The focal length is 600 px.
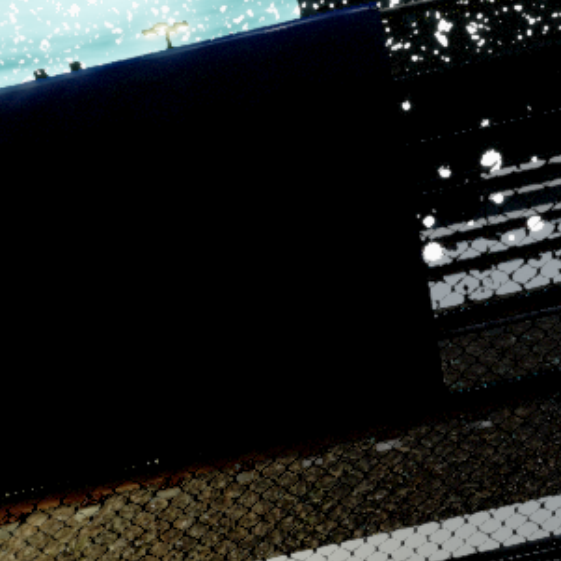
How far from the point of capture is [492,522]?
3.77 metres

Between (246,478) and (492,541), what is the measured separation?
81.2 inches

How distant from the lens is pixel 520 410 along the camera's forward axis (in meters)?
4.72

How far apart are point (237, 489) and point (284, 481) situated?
39 cm

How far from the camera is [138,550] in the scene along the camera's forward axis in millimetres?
4519

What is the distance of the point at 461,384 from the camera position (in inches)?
217

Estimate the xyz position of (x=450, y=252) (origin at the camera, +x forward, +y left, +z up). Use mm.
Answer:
(10610, -3135, 492)

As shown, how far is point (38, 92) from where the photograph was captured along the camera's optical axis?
283 cm

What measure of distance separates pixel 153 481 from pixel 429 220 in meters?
6.32

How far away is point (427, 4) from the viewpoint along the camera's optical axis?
8.76ft

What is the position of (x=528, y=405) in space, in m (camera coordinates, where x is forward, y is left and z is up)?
(4.77, -2.10, -1.06)

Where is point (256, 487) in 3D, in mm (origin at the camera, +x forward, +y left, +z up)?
(4776, 169, -1664)

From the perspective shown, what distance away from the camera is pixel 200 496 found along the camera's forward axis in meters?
4.87

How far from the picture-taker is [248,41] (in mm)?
2710

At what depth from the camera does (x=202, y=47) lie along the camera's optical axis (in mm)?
2739
